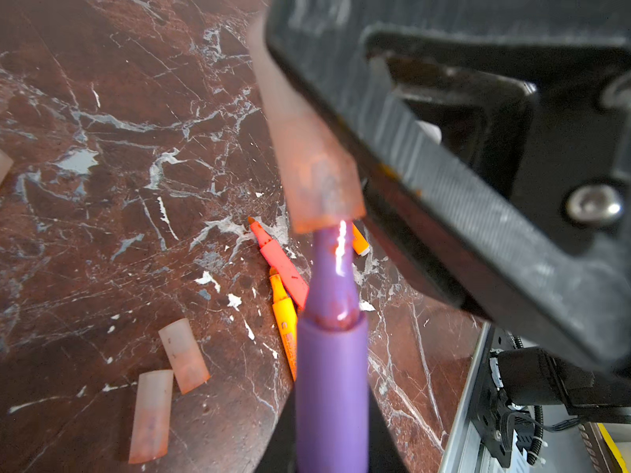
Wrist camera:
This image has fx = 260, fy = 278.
What's the z-distance of the short translucent pinkish cylindrical cap @ x=316, y=175 from the camera?
A) 5 cm
B) 2 cm
C) 1 cm
D) 3 cm
-> A)
does the spot at pixel x=115, y=57 sit closer to the lens than the spot at pixel x=383, y=449 does
A) Yes
B) No
-> B)
Tell me: the spot at pixel x=276, y=377 or the spot at pixel x=532, y=388, which is nearer the camera?
A) the spot at pixel x=276, y=377
B) the spot at pixel x=532, y=388
-> A)
Range to the brown marble tabletop @ x=78, y=287?
A) 9 cm
B) 15 cm
C) 5 cm
D) 26 cm
-> B)
